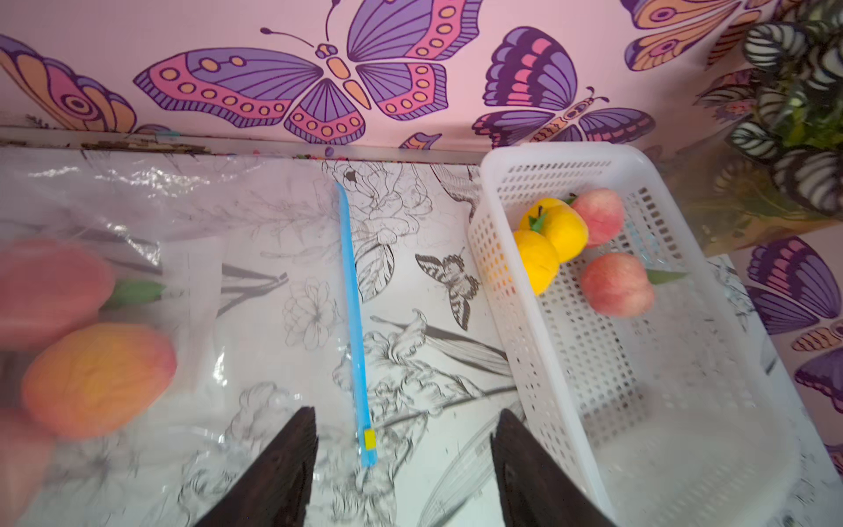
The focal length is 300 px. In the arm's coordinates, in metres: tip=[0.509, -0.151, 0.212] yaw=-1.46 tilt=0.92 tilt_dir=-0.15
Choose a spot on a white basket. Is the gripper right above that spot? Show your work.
White basket: at (654, 418)
Where the gripper would land: (337, 405)
Error right in the image: about 0.390 m
Error up in the image: about -0.018 m
Image right, in the arm's axes = (cos(yaw), sin(yaw)) = (cos(-1.46), sin(-1.46)) = (0.111, -0.994)
Image up, in the arm's axes = (-sin(yaw), cos(yaw)) = (0.994, 0.111)
Move = error right * image right + error up * image up = 0.390 * (0.111, -0.994) + (-0.018) * (0.994, 0.111) = (0.025, -0.390) m
New position = tip + move = (0.509, -0.151) + (0.025, -0.390) = (0.534, -0.541) m
Length of the move = sqrt(0.025^2 + (-0.390)^2) = 0.391 m
Lined up (within 0.02 m)? 0.391 >= 0.02, so no
